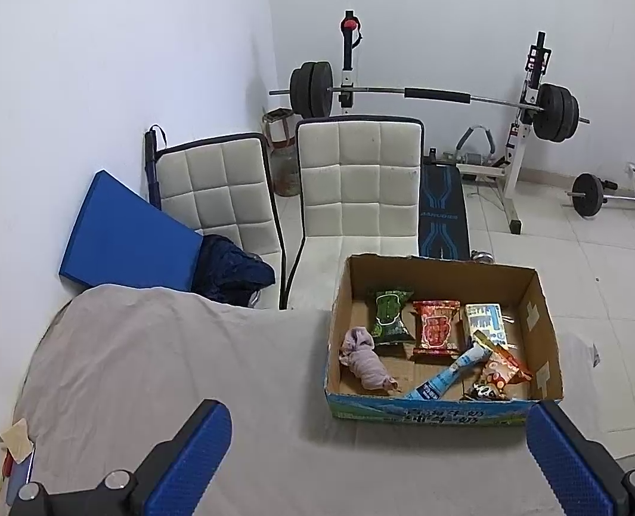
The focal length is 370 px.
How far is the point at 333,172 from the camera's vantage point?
3.889 ft

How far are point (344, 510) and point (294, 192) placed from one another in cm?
193.1

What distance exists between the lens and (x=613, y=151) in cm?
179.8

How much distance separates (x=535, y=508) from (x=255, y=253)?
1096 millimetres

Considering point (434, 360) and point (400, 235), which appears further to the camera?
point (400, 235)

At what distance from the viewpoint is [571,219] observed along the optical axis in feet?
6.26

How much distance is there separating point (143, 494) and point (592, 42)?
7.916 feet

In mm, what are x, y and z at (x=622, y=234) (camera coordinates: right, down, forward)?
(1985, -216, 1789)

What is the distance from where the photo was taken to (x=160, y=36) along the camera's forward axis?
94.9 centimetres

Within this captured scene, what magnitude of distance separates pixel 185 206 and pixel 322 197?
0.47 meters

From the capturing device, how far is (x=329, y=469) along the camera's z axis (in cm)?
45.3

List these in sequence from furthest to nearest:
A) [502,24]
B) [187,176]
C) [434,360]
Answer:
[502,24] > [187,176] > [434,360]

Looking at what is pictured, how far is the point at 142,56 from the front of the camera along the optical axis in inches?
35.38

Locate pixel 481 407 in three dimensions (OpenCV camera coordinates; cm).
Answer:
(20.4, 18.9, 40.1)

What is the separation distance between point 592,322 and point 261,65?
214.7 centimetres

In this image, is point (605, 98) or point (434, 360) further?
point (605, 98)

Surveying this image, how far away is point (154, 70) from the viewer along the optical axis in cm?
96.5

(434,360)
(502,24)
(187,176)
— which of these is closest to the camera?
(434,360)

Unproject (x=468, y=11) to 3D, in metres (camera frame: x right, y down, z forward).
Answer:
(0.716, -1.342, 1.488)

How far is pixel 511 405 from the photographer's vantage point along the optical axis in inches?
15.39

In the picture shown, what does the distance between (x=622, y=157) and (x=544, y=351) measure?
236.8 cm

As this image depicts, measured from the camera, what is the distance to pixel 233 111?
1545 millimetres

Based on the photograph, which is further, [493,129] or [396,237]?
[493,129]
